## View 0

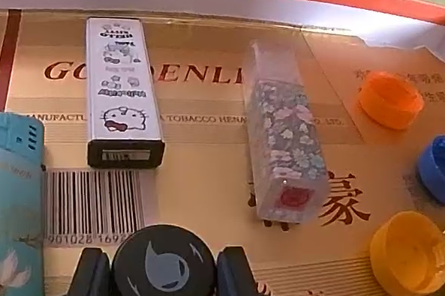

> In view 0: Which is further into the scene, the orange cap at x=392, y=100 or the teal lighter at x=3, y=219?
the orange cap
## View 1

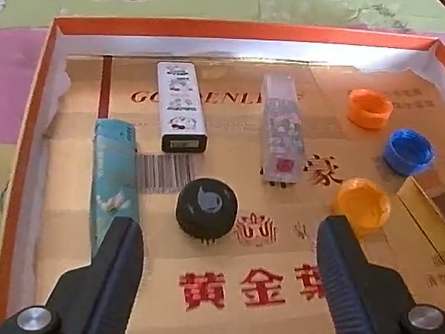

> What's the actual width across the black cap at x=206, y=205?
roughly 0.029m
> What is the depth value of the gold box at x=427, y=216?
roughly 0.240m
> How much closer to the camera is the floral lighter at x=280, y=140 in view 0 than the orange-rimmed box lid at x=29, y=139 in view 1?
0.078m
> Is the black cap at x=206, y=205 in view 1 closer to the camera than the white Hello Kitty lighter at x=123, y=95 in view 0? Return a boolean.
false
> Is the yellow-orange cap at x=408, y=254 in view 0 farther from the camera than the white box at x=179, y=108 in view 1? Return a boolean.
false
